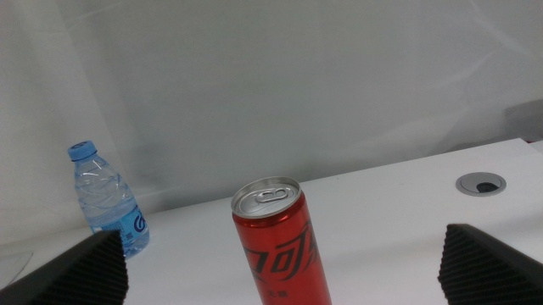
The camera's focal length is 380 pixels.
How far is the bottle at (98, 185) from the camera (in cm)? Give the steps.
True span ≈ 16.7 cm
Edge pixels: (78, 144), (133, 254)
Span in pixels = √((133 − 78)² + (254 − 144)²) = 123 px
Depth = focal length × true span / span in pixels = 380 × 16.7 / 123 = 51.6 cm
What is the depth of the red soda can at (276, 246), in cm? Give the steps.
True span ≈ 5.1 cm
Edge pixels: (246, 254), (314, 237)
Span in pixels = √((314 − 246)² + (254 − 237)²) = 70 px
Depth = focal length × true span / span in pixels = 380 × 5.1 / 70 = 27.7 cm
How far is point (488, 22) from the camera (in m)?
0.551
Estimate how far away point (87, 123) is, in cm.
57.8
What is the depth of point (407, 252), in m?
0.406
